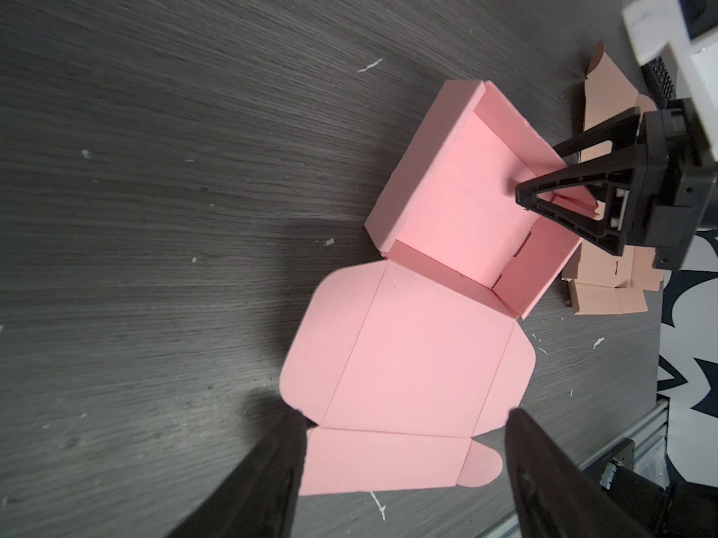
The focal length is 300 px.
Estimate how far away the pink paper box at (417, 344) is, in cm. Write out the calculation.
Real size ≈ 24.5 cm
Edge pixels: (367, 490), (503, 96)
Size in the image = √((503 - 367)² + (490 - 96)²) = 417 px
Distance from the camera = focal length · real size / size in the image = 300 · 24.5 / 417 = 17.6 cm
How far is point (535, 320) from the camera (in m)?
0.336
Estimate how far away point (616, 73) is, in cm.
40.7
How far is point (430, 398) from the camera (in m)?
0.197
